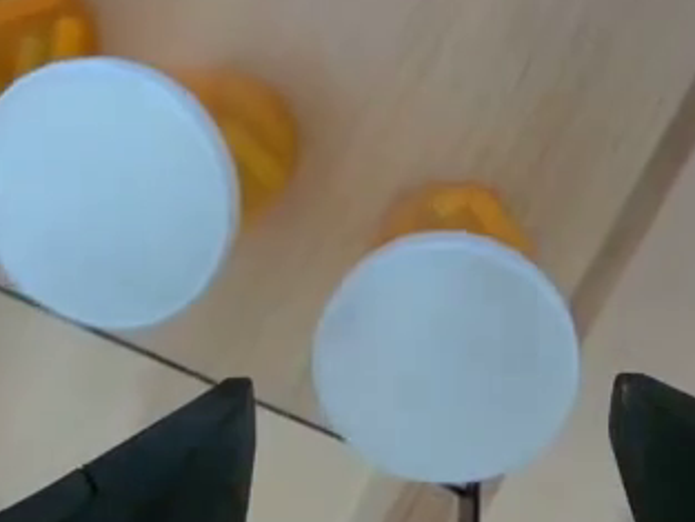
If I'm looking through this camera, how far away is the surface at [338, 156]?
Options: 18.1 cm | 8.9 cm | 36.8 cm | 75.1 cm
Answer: 18.1 cm
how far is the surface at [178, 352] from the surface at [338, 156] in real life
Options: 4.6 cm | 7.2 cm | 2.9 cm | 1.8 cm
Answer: 7.2 cm
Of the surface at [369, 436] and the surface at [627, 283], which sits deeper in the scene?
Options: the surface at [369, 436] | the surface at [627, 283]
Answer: the surface at [627, 283]
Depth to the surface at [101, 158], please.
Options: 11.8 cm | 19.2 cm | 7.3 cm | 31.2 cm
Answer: 11.8 cm
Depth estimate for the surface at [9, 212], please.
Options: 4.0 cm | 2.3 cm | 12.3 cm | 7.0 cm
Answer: 12.3 cm
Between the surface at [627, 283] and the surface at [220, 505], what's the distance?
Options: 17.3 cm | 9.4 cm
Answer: 17.3 cm
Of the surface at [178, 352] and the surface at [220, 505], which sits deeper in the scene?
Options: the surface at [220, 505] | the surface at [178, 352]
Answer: the surface at [178, 352]
